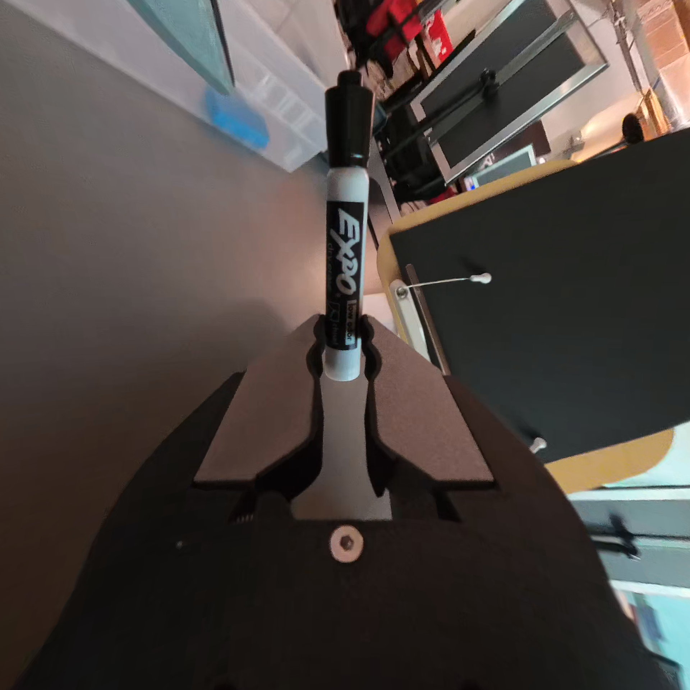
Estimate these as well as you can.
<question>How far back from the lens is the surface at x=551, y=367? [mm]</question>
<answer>Close to 308 mm.</answer>
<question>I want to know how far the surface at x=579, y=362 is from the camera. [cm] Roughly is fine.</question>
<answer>The camera is 31 cm from the surface at x=579, y=362.</answer>
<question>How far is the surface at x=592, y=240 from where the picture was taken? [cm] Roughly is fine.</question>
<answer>Estimated at 30 cm.</answer>
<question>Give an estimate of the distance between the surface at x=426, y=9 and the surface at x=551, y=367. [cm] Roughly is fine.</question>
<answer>Roughly 239 cm.</answer>
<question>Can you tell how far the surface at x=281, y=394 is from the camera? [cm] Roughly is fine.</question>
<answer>Maybe 9 cm.</answer>
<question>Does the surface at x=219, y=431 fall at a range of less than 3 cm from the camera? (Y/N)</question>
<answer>N</answer>
